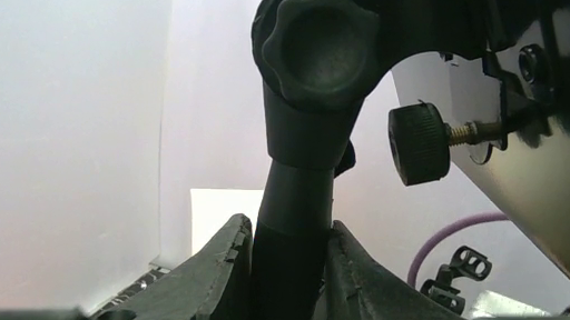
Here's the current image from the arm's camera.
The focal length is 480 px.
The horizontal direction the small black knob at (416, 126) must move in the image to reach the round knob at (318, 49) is left.
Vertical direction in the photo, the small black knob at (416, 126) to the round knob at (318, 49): up.
